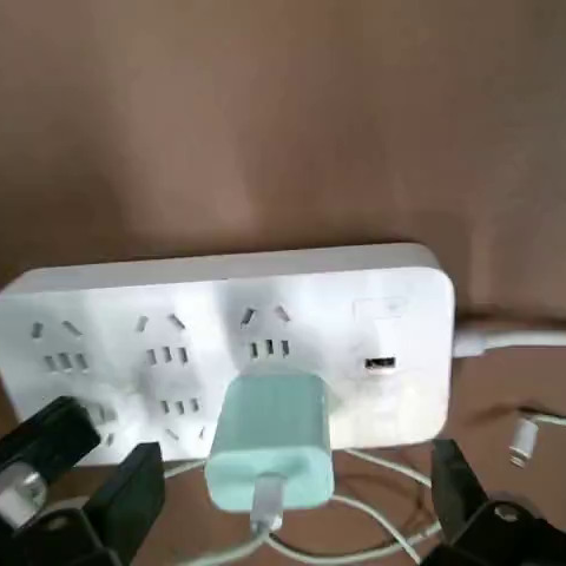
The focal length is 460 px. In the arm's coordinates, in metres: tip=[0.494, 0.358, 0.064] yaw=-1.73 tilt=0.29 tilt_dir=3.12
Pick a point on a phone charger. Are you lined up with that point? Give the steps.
Phone charger: at (269, 438)
Spot straight below the gripper: (302, 444)
Error right in the image ≈ -0.011 m
Error up in the image ≈ 0.003 m
Image right, in the arm's axes = (cos(yaw), sin(yaw)) = (cos(-1.73), sin(-1.73)) = (-0.159, -0.987)
Image up, in the arm's axes = (-sin(yaw), cos(yaw)) = (0.987, -0.159)
Move = error right × image right + error up × image up = -0.011 × (-0.159, -0.987) + 0.003 × (0.987, -0.159) = (0.005, 0.010) m
Goal = tip + move = (0.494, 0.358) + (0.005, 0.010) = (0.499, 0.368) m
Distance to move = √(0.005² + 0.010²) = 0.011 m
Lined up (within 0.02 m)? 0.011 < 0.02, so yes
